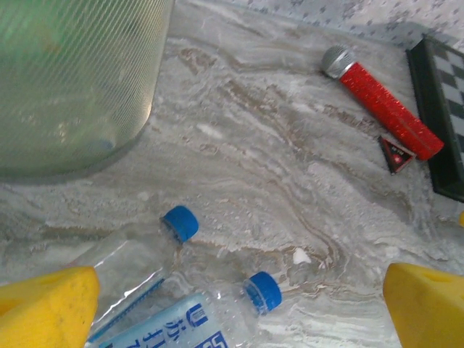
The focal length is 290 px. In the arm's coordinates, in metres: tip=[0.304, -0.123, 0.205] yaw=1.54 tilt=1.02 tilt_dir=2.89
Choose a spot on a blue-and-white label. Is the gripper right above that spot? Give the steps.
Blue-and-white label: at (162, 330)
Spot straight below the gripper: (177, 312)
Gap right in the image ≈ -0.009 m
Gap up in the image ≈ -0.011 m
Image right, in the arm's axes = (cos(yaw), sin(yaw)) = (cos(1.54), sin(1.54)) = (0.031, 1.000)
Image up, in the arm's axes = (-sin(yaw), cos(yaw)) = (-1.000, 0.031)
Move = gap right × image right + gap up × image up = -0.009 × (0.031, 1.000) + (-0.011) × (-1.000, 0.031) = (0.011, -0.009) m
Target = tip + move = (0.304, -0.123) + (0.011, -0.009) = (0.315, -0.132) m
Length of the move = √(0.011² + (-0.009)²) = 0.014 m
Lined up (within 0.02 m)? 0.014 < 0.02, so yes
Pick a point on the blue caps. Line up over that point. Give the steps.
Blue caps: at (179, 222)
Spot straight below the gripper: (177, 312)
Gap right in the image ≈ -0.004 m
Gap up in the image ≈ 0.070 m
Image right, in the arm's axes = (cos(yaw), sin(yaw)) = (cos(1.54), sin(1.54)) = (0.031, 1.000)
Image up, in the arm's axes = (-sin(yaw), cos(yaw)) = (-1.000, 0.031)
Move = gap right × image right + gap up × image up = -0.004 × (0.031, 1.000) + 0.070 × (-1.000, 0.031) = (-0.070, -0.002) m
Target = tip + move = (0.304, -0.123) + (-0.070, -0.002) = (0.234, -0.125) m
Length of the move = √((-0.070)² + (-0.002)²) = 0.070 m
Already lined up (within 0.02 m)? 0.070 ≥ 0.02, so no
